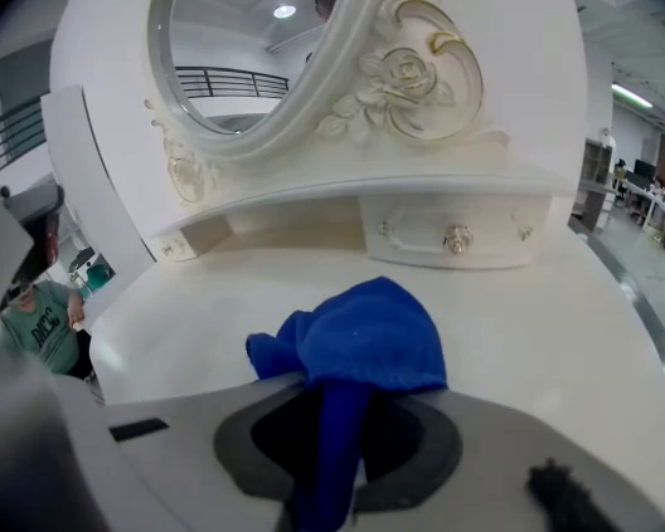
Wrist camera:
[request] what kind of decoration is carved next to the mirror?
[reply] there's a raised rose with leaves and a curling scroll with gold accents.
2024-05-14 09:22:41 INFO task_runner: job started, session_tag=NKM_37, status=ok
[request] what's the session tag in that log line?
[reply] the session tag is NKM_37.
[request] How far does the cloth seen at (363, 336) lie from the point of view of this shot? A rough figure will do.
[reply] 0.09 m
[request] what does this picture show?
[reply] it's a close-up view of a gripper with a blue cloth at a white vanity table with a mirror.
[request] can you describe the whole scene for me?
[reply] a gripper is holding a bunched-up blue cloth over a cream-white dressing table with an oval mirror and a small drawer. someone in a green top is off to the left, and there's an office-like area with desks in the background on the right.
